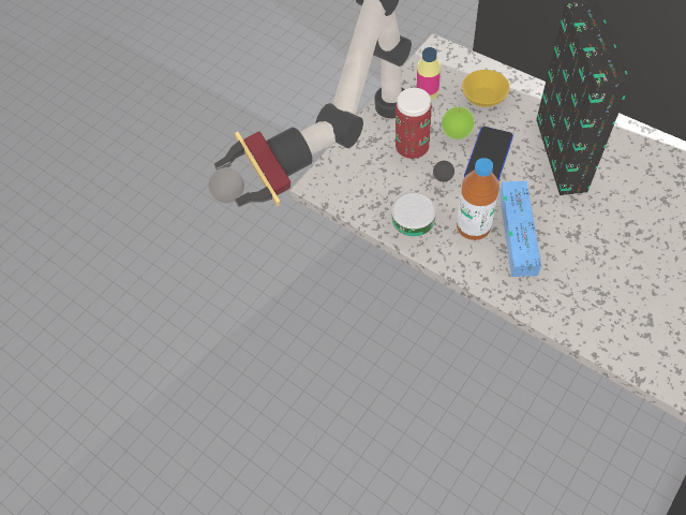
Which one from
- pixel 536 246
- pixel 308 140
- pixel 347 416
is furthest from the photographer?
pixel 347 416

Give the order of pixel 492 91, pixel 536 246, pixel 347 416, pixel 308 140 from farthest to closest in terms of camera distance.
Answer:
pixel 347 416, pixel 492 91, pixel 536 246, pixel 308 140

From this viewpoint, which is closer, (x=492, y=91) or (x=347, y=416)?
(x=492, y=91)

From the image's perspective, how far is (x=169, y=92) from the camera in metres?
2.49

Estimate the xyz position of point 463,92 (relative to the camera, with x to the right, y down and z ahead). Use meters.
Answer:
(0.257, -0.350, 1.515)

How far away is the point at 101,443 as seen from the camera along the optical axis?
1.85 meters

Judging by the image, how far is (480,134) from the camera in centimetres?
148.2

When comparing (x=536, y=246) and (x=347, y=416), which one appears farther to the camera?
(x=347, y=416)

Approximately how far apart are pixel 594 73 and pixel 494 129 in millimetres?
343

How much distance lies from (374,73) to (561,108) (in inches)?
48.77

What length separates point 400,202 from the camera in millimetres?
1373

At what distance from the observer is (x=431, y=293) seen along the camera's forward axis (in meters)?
2.02

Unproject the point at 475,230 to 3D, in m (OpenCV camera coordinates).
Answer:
(0.248, -0.051, 1.330)

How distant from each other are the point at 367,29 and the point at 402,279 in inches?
37.87

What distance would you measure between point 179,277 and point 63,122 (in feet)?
2.62

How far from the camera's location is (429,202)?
136.9 centimetres

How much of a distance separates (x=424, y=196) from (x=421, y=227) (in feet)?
0.23

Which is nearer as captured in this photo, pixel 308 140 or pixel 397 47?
pixel 308 140

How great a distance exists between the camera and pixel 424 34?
8.406 ft

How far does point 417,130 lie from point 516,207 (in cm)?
24.2

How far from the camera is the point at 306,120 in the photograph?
2.39 m

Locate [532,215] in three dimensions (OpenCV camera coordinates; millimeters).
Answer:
(355, -79, 1334)

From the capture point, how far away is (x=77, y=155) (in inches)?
93.35
